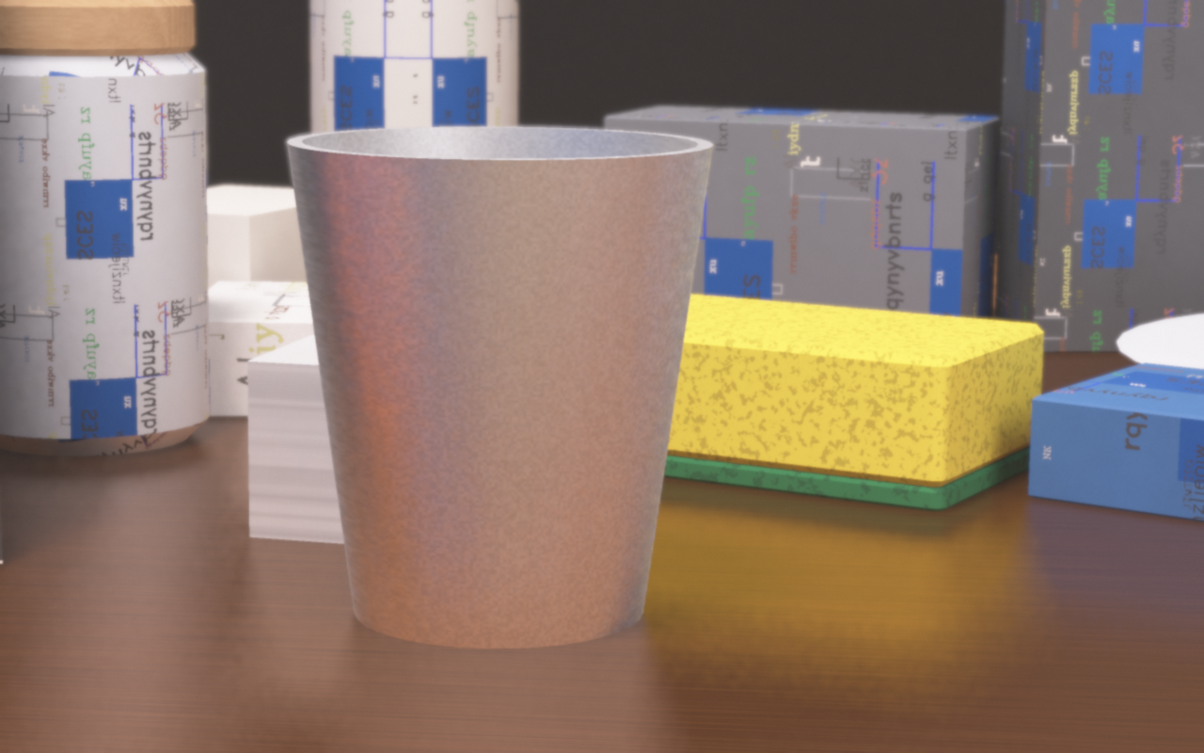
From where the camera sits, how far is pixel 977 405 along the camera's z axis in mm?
652

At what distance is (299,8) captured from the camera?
4.45 m

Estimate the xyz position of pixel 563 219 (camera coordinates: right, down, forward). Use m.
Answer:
(-0.007, -0.030, 0.488)

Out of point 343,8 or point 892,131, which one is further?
point 343,8

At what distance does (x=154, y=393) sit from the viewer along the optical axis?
697 mm

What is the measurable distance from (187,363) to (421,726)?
266 mm

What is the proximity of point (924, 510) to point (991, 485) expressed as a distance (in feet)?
0.11

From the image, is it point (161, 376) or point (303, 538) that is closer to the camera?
point (303, 538)

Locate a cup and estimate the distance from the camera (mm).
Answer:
[499, 367], 494 mm

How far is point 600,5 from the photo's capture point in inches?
186.13

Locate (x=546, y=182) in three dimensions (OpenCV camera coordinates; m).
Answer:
(-0.010, -0.037, 0.485)

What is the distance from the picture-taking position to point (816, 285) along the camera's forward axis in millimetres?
893

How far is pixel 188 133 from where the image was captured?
69.7 cm

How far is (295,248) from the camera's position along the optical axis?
2.816 ft

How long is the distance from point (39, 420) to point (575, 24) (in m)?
4.07

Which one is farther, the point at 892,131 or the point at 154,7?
the point at 892,131

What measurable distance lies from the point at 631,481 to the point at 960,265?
1.257 feet

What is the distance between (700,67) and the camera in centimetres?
485.0

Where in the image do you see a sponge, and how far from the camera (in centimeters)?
(852,402), 64.5 centimeters
